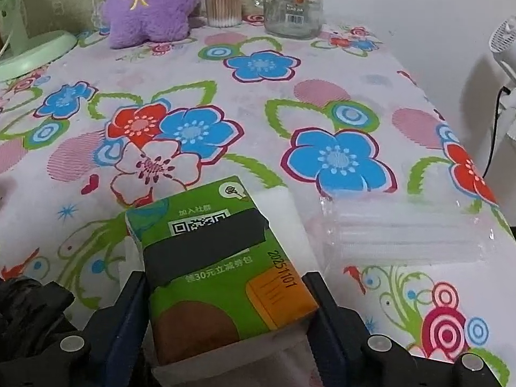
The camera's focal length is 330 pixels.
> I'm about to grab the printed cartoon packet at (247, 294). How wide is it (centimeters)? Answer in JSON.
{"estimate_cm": 4.5}
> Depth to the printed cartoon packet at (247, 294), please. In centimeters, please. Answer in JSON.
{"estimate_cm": 9.9}
